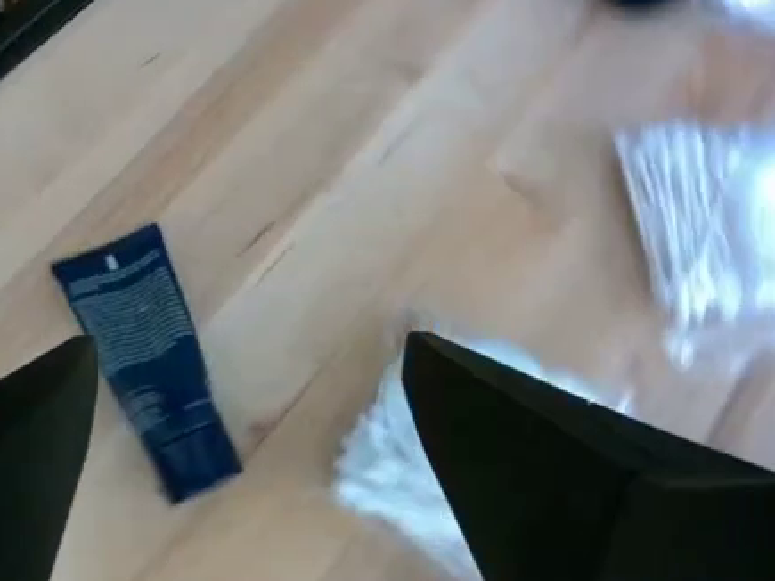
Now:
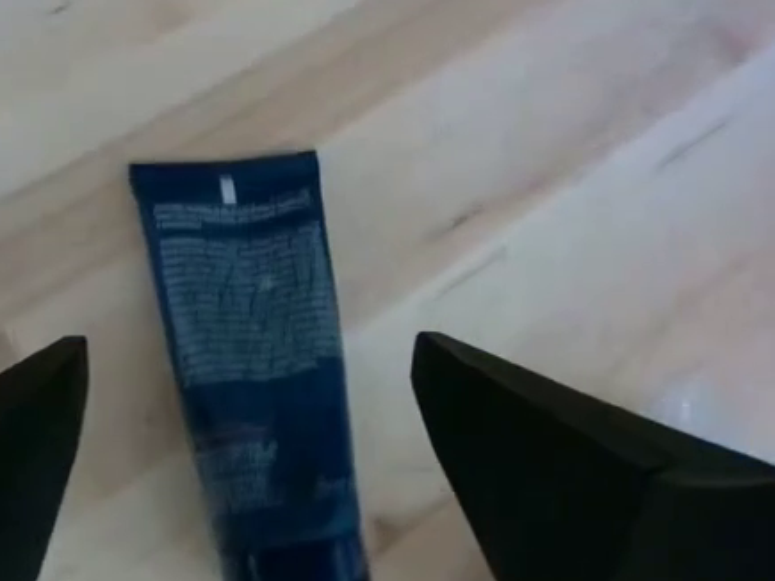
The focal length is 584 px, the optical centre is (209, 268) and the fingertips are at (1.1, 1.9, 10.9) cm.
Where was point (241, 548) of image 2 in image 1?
[153, 448]
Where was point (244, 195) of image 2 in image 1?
[121, 261]
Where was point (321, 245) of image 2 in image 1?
[170, 276]
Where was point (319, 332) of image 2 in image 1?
[175, 324]
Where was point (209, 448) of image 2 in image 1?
[128, 401]
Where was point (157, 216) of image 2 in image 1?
[72, 289]
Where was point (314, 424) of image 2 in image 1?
[182, 375]
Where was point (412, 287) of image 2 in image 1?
[239, 283]
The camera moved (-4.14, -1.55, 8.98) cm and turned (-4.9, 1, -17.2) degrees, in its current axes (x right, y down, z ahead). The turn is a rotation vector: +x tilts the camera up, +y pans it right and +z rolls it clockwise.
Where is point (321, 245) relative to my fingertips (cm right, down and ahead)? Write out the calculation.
Match in image 1: (170, 276)
Lens distortion: small
Corrected for the turn = (170, 276) rotated by (4.9, -1, 17.2) degrees = (167, 213)
Shift in x = 167 - 321 = -154 px
Pixels from centre = 167 - 209 = -42 px
Depth = (focal length × move right - pixels from centre × move ahead) / shift = (584 × (-4.14) - (-42) × 8.98) / (-154) = (-2417.76 - (-377.16)) / (-154) = -2040.6 / (-154) = 13.3 cm
Right of the camera = (x - centre x) × depth / focal length = (321 - 209) × 13.3 / 584 = 2.6 cm
Down from the camera = (y - centre y) × depth / focal length = (245 - 268) × 13.3 / 584 = -0.5 cm
From the fingertips = (right, down, depth) - fingertips = (2.6, -0.5, 13.3) - (1.1, 1.9, 10.9) = (1.5, -2.4, 2.4) cm
Between the fingers? no
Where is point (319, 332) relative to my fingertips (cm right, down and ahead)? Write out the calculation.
Match in image 1: (175, 324)
Lens distortion: small
Corrected for the turn = (175, 324) rotated by (4.9, -1, 17.2) degrees = (157, 261)
Shift in x = 157 - 319 = -162 px
Pixels from centre = 157 - 209 = -52 px
Depth = (focal length × move right - pixels from centre × move ahead) / shift = (584 × (-4.14) - (-52) × 8.98) / (-162) = (-2417.76 - (-466.96)) / (-162) = -1950.8 / (-162) = 12.0 cm
Right of the camera = (x - centre x) × depth / focal length = (319 - 209) × 12.0 / 584 = 2.3 cm
Down from the camera = (y - centre y) × depth / focal length = (332 - 268) × 12.0 / 584 = 1.3 cm
From the fingertips = (right, down, depth) - fingertips = (2.3, 1.3, 12.0) - (1.1, 1.9, 10.9) = (1.2, -0.6, 1.1) cm
Between the fingers? maybe
